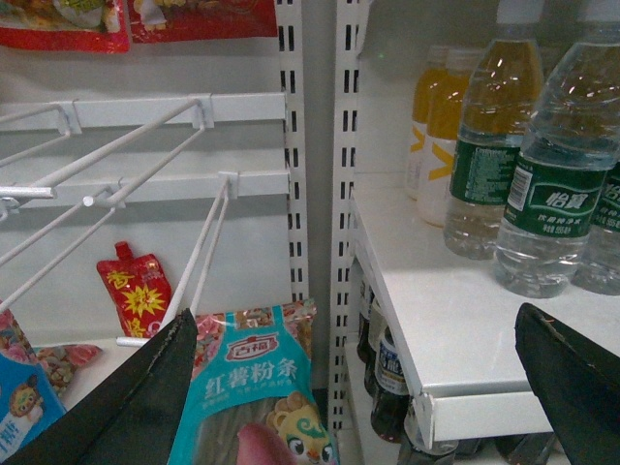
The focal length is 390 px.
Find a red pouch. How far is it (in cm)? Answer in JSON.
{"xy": [137, 283], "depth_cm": 57.7}
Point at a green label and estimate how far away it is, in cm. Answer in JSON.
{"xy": [482, 171], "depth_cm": 34.0}
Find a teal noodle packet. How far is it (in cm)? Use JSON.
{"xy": [253, 387], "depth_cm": 49.2}
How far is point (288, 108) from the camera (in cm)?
49.8
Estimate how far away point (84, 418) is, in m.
0.065
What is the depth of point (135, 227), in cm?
54.2
